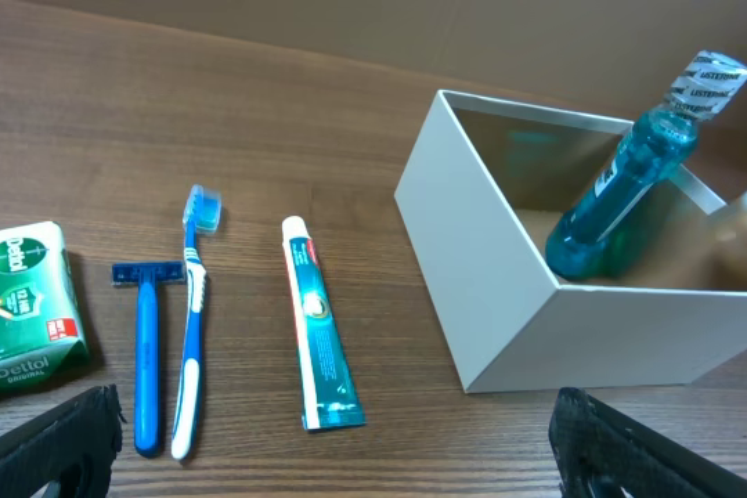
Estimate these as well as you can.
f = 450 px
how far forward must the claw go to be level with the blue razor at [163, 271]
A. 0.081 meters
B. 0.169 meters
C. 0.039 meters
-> B.
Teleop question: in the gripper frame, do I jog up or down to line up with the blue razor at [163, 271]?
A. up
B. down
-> B.
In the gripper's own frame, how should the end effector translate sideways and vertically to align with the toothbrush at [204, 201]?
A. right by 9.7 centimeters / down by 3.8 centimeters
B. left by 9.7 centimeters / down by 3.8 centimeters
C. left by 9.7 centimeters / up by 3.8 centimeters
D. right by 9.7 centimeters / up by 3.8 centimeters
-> B.
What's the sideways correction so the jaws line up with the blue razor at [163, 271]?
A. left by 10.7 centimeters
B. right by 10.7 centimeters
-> A.
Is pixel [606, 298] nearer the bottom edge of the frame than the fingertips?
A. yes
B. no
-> B.
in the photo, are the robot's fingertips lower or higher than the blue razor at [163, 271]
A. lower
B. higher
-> A.
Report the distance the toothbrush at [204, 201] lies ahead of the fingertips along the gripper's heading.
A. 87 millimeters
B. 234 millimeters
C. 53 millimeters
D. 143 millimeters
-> B.
